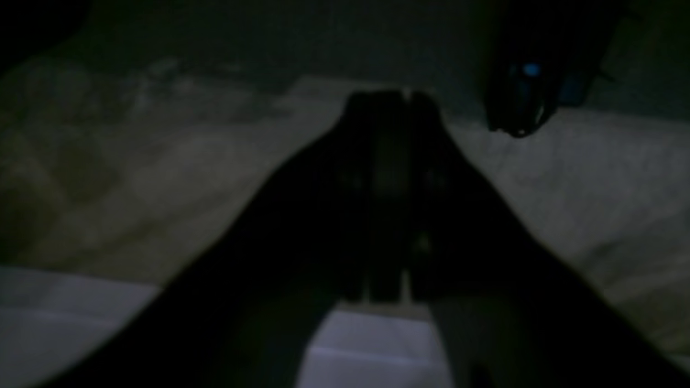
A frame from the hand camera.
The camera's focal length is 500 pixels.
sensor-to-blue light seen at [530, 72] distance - 21.7 in
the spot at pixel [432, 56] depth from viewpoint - 23.0 in
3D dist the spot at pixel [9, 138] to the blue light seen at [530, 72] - 29.7 in
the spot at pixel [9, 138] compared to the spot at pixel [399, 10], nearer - The spot at pixel [399, 10]
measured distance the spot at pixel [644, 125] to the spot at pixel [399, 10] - 14.7 in
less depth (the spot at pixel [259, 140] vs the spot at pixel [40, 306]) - The spot at pixel [259, 140]
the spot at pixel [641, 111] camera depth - 24.5 in
